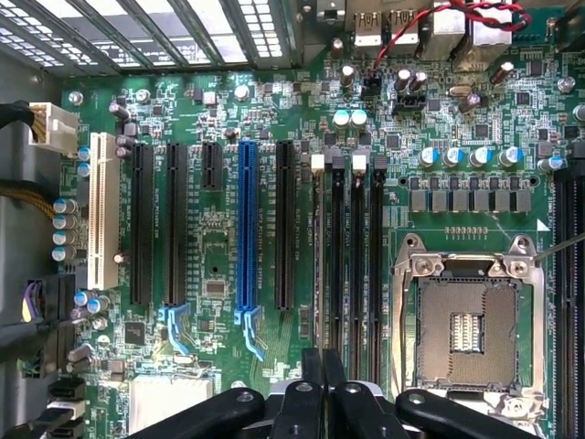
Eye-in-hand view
Q1. For this image, determine the depth of the surface at (275, 61). (Unit: inches) Round it.
A1. About 8 inches

Q2. Please give distance of the surface at (536, 122) from the surface at (421, 278). (Unit: inches) Round it.
A2. About 4 inches

Q3. Give the depth of the surface at (252, 16) relative to the camera. (Unit: inches) Round it.
A3. About 6 inches

Q4. Estimate how far from the lens the surface at (421, 278) is. (Unit: inches) Round it.
A4. About 7 inches

Q5. Report the depth value at the surface at (492, 167). (Unit: inches) Round it.
A5. About 7 inches

Q6. Estimate depth: the surface at (335, 105). (Unit: inches) Round it.
A6. About 8 inches

